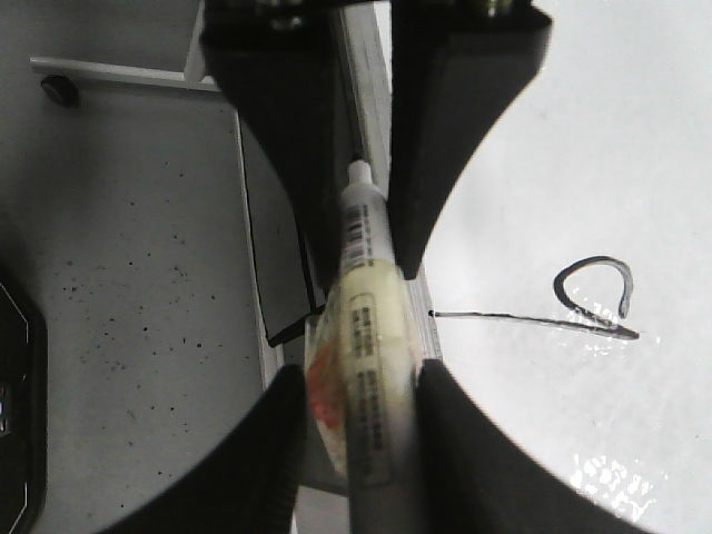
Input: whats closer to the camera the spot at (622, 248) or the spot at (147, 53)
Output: the spot at (622, 248)
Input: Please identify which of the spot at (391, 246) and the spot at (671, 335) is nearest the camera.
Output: the spot at (391, 246)
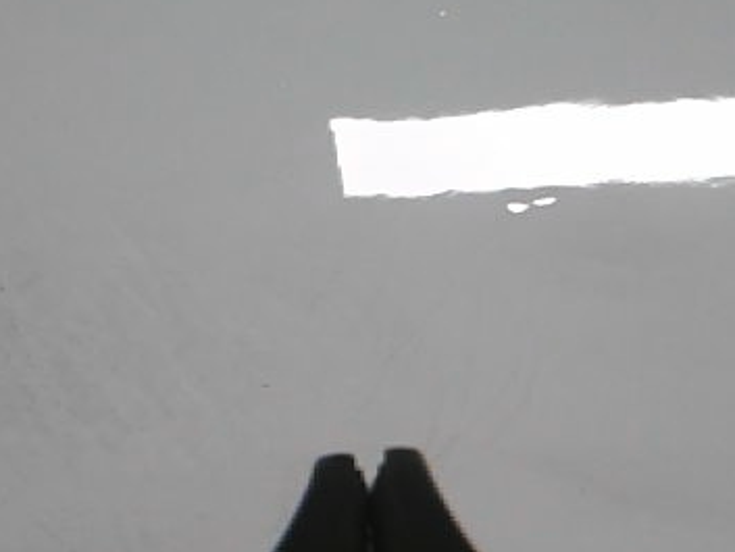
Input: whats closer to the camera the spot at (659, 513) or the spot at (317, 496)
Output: the spot at (317, 496)
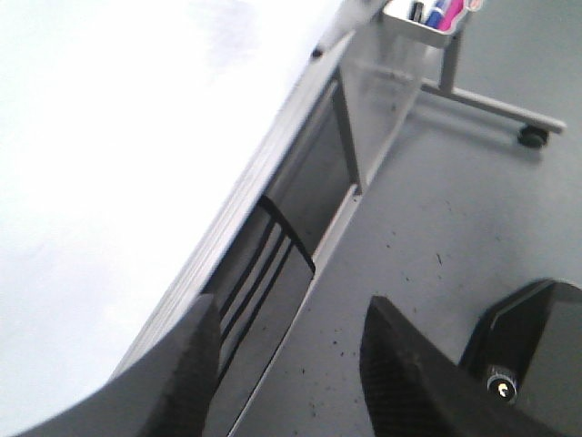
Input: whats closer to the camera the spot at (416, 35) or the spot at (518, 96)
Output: the spot at (416, 35)
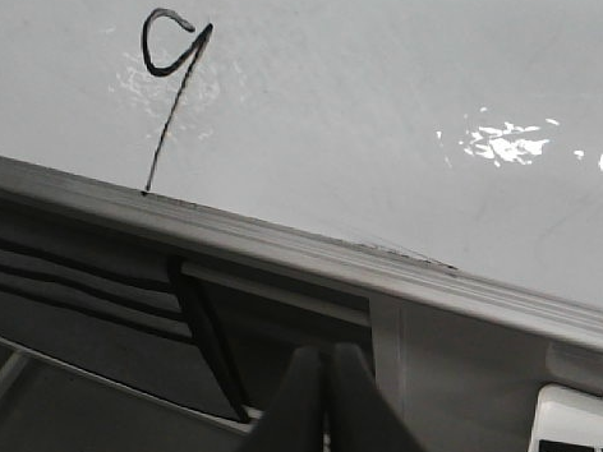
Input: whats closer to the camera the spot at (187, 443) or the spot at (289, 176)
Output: the spot at (289, 176)
